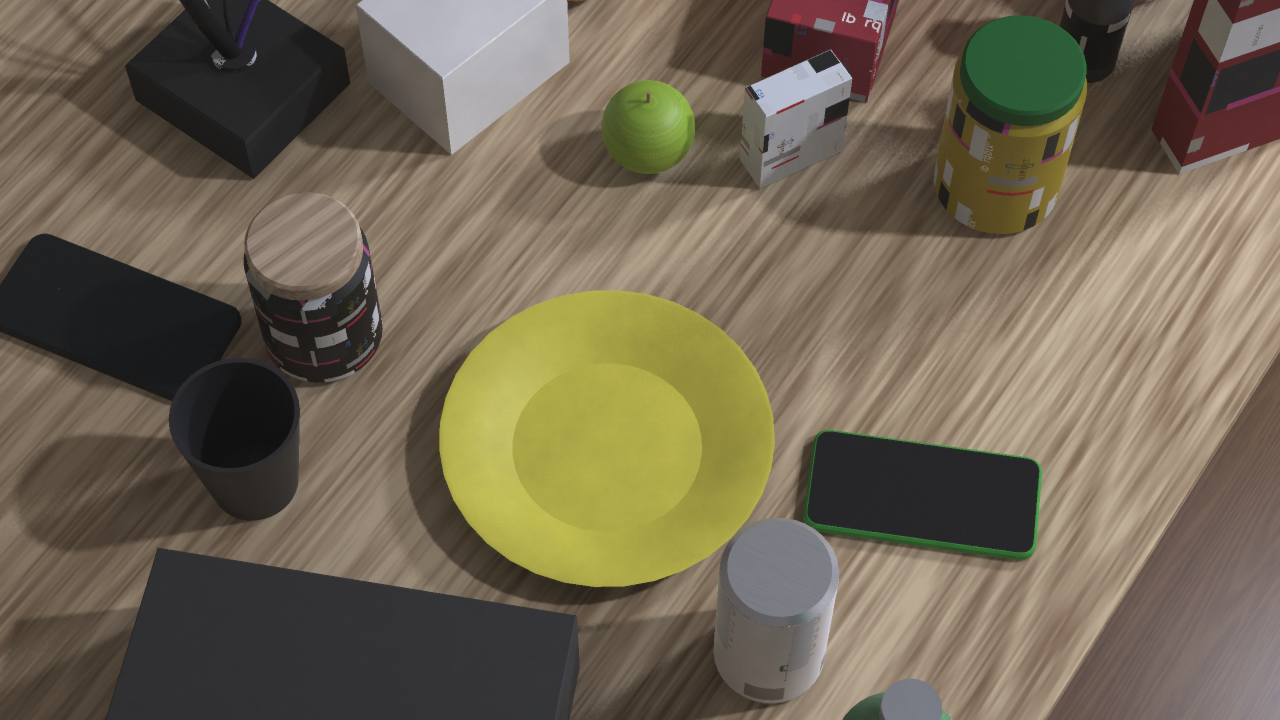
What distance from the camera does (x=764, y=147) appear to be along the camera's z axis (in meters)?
1.527

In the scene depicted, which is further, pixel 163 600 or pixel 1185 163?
pixel 1185 163

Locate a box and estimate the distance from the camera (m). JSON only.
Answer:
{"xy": [795, 118], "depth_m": 1.518}

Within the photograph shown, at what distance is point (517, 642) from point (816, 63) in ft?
1.445

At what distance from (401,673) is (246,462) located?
21.7 centimetres

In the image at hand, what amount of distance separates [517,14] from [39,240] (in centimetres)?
34.5

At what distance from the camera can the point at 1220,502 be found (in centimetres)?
230.9

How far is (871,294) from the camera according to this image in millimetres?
1528

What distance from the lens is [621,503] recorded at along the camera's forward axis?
1.449 m

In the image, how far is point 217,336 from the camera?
1.502 metres

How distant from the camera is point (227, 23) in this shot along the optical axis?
154.7 cm

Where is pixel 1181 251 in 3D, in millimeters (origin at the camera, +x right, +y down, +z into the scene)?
(355, -71, 1545)

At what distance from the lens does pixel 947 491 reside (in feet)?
4.753

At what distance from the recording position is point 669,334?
1.497m

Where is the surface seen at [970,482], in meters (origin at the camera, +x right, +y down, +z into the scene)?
(0.204, 0.076, 1.452)

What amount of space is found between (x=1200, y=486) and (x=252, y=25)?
1150mm

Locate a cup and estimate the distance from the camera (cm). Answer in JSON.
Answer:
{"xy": [240, 433], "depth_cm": 145.7}
